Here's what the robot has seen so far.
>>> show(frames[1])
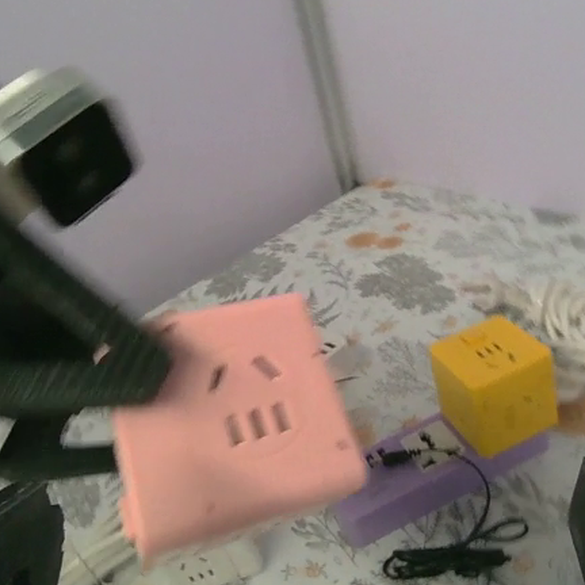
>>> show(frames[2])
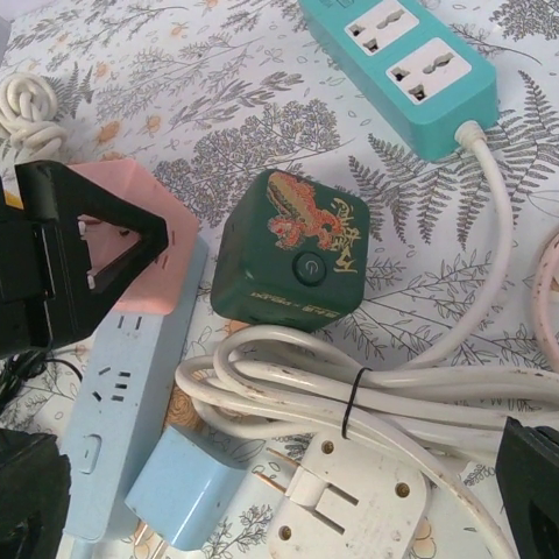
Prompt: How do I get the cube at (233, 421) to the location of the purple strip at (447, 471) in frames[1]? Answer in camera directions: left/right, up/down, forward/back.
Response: right by 0.107 m, down by 0.080 m, forward by 0.233 m

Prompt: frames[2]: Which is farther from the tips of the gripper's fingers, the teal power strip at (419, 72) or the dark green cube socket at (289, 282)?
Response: the teal power strip

